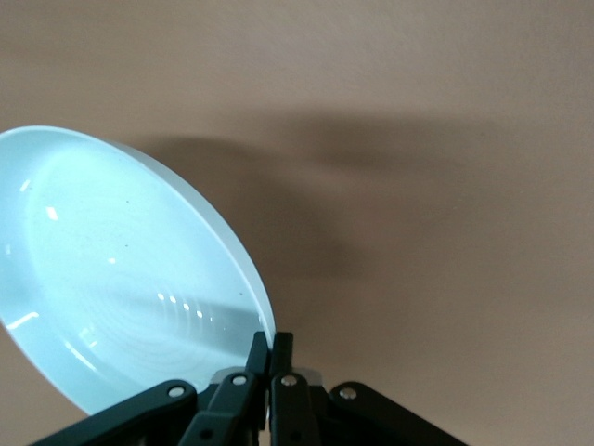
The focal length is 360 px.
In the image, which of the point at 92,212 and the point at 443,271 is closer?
the point at 92,212

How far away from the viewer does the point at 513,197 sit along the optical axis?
249 mm

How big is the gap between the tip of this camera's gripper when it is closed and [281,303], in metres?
0.14

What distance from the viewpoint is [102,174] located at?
157mm

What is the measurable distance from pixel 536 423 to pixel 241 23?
410 mm

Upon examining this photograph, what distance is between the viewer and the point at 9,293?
0.19m

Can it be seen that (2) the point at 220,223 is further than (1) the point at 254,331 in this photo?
No

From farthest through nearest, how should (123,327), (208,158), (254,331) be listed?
(208,158)
(123,327)
(254,331)

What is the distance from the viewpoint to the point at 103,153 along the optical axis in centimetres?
15.1

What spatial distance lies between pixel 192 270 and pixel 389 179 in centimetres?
15.2

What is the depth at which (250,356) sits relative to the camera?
0.14 metres

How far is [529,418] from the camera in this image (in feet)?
1.06

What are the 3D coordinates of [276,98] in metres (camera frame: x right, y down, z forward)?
(-0.016, -0.085, 0.241)

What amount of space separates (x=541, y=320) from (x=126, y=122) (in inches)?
13.88

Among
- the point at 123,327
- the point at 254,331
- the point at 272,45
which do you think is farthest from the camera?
the point at 272,45

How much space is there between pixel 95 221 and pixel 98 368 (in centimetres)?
9.4

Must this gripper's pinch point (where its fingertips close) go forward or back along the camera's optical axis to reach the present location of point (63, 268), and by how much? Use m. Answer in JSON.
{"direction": "forward", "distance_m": 0.028}

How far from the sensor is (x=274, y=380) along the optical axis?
0.12m

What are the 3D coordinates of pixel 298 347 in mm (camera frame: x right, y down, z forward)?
(-1, 109, 319)

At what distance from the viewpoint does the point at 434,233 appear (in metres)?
0.27

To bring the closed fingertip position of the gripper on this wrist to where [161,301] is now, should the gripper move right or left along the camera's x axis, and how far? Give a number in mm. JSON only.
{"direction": "left", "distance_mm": 59}

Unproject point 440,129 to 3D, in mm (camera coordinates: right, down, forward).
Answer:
(93, -63, 237)

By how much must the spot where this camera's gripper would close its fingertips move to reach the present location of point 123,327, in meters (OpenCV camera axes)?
(-0.086, -0.003, 0.032)

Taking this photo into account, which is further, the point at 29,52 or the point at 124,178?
the point at 29,52

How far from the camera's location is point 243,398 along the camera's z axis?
0.355ft

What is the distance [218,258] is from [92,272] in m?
0.08

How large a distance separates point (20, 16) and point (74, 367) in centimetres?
23.1
